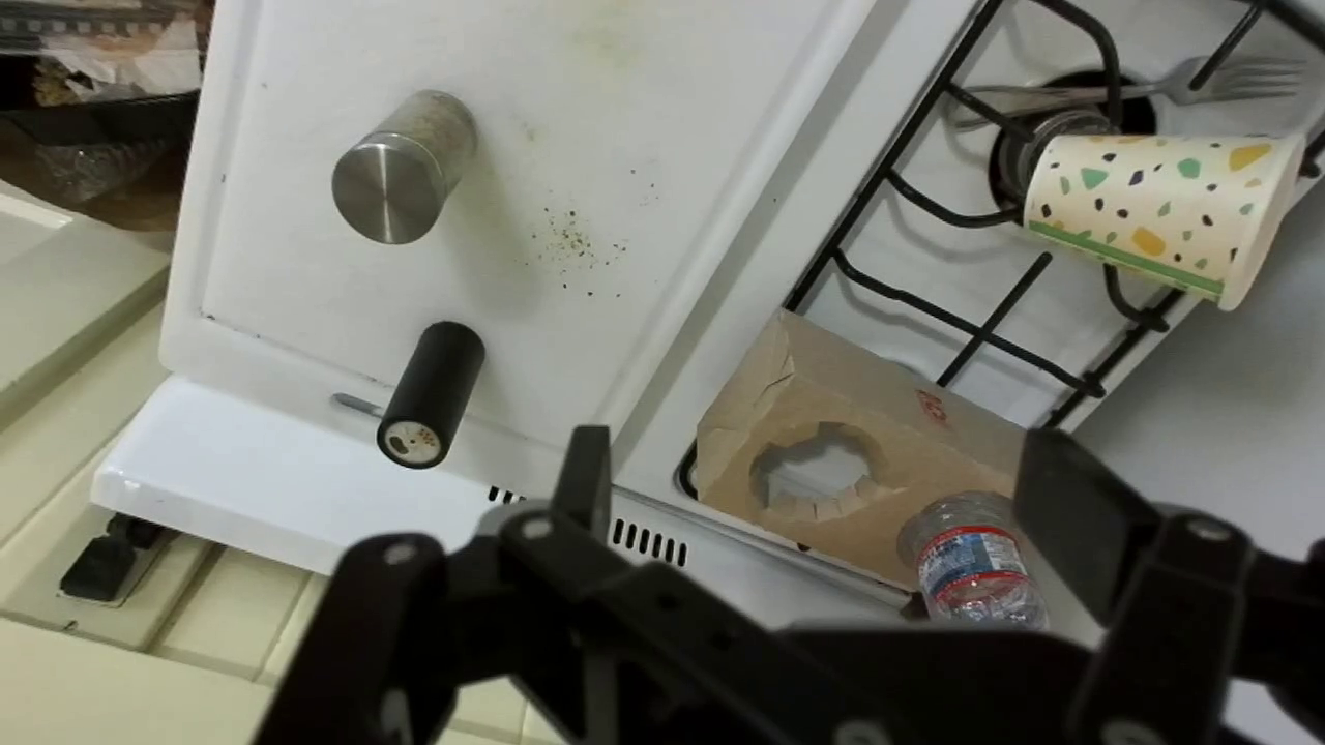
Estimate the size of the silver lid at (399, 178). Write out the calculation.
Real size: about 4.7 cm
Edges: (352, 226), (427, 151)
Apparent size = sqrt((427 - 352)^2 + (226 - 151)^2) = 106 px
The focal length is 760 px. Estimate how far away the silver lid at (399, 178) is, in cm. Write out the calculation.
Distance = focal length * real size / apparent size = 760 * 4.7 / 106 = 33.7 cm
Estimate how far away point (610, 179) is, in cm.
41.8
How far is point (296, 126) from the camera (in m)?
0.402
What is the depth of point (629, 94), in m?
0.393
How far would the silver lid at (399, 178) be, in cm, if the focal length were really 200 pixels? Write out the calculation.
Distance = focal length * real size / apparent size = 200 * 4.7 / 106 = 8.9 cm
